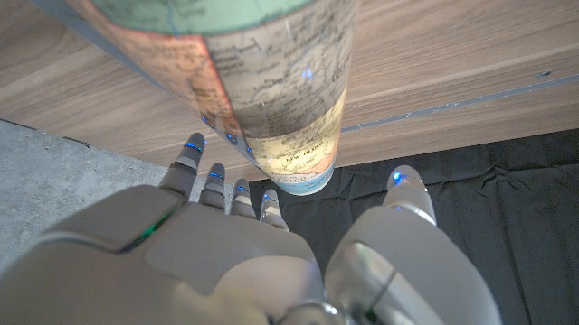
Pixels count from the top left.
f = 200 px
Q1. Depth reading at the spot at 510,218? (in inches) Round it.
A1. Depth: 21 inches.

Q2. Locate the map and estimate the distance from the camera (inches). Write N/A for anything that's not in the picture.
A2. 272,82, 3 inches

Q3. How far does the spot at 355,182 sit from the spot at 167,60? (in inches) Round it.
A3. roughly 25 inches

